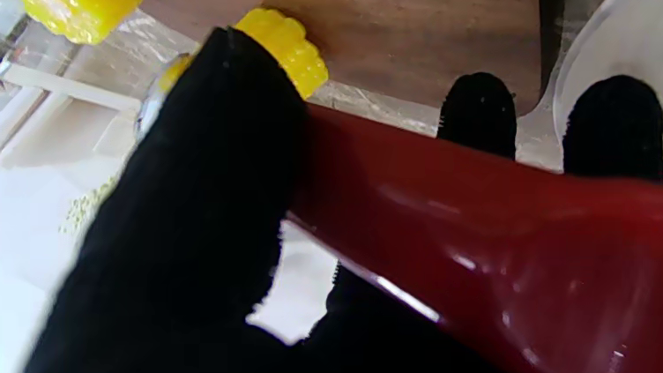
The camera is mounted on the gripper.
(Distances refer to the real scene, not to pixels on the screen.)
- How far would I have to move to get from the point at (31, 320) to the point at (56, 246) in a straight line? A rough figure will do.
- 0.10 meters
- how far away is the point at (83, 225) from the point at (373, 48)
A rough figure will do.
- 0.64 meters
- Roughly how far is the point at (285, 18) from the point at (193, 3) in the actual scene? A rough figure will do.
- 0.06 meters
